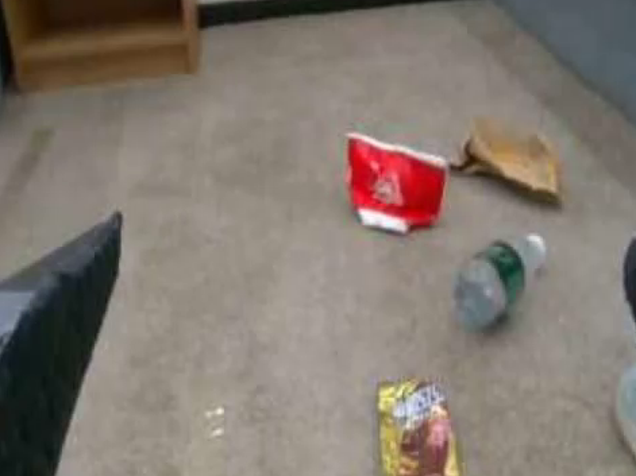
[request] checking depth order, point (30, 185) or point (579, 429) nearer the camera? Format: JSON
[reply] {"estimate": "point (579, 429)"}
[request] Quick one: depth of point (218, 304), in cm? No need to be exact. Format: JSON
[reply] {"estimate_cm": 84}
[request] How far is point (579, 429) away from point (30, 185), in cm? No need to be exact. Format: JSON
[reply] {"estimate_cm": 91}
[request] Measure how far point (415, 126) and point (448, 62) are from each other. I need it in cm. No need to be exact. Format: JSON
[reply] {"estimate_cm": 30}
[request] I want to know how far point (448, 62) is from the camera. I need it in cm. No need to be exact. Format: JSON
[reply] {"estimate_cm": 148}
[request] Compare the depth of point (250, 469) and point (415, 126). Which is farther? Format: JSON
[reply] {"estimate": "point (415, 126)"}
[request] I need to know if point (137, 105) is closer than 73 centimetres to the camera. Format: JSON
[reply] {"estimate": false}
